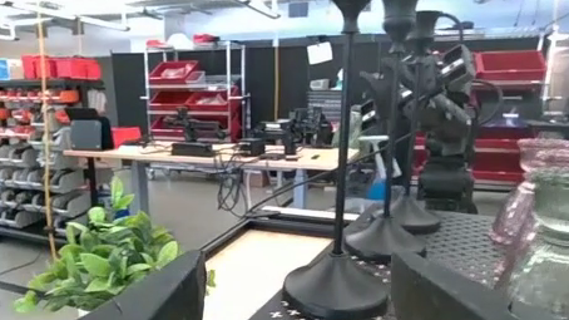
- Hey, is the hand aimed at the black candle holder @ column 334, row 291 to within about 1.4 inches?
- No.
